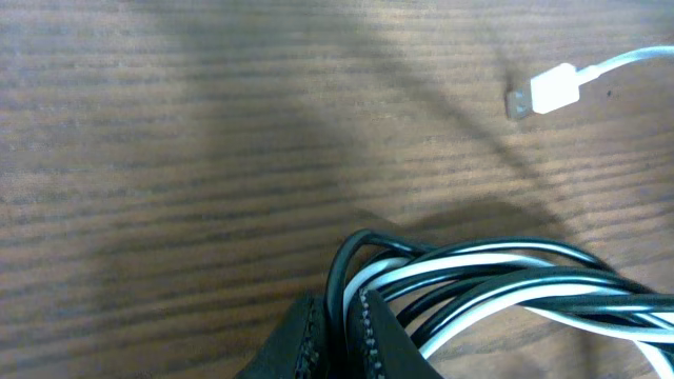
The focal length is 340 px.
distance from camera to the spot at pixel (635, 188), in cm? 15.6 cm
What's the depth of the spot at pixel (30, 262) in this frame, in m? 0.088 m
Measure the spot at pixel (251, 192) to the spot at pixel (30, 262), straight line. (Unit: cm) 5.9 cm
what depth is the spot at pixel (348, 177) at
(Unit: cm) 11.8 cm
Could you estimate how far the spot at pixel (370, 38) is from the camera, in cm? 13.3 cm
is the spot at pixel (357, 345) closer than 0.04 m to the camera No
